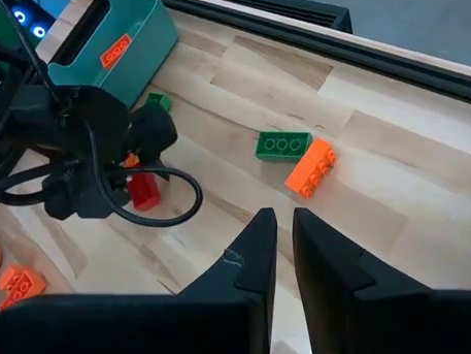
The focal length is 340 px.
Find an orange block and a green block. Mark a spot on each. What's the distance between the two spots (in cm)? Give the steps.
Orange block: at (317, 160), depth ≈ 36.6 cm
Green block: at (283, 146), depth ≈ 40.7 cm
Gap across the image ≈ 3.8 cm
Depth gap = 40.7 − 36.6 = 4.1 cm
Straight-line distance = √(gap across the image² + depth gap²) = √(3.8² + 4.1²) = 5.6 cm
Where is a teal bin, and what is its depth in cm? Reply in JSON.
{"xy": [132, 8], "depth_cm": 58.5}
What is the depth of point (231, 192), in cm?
42.9
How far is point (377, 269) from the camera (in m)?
0.067
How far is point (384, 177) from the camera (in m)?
0.364
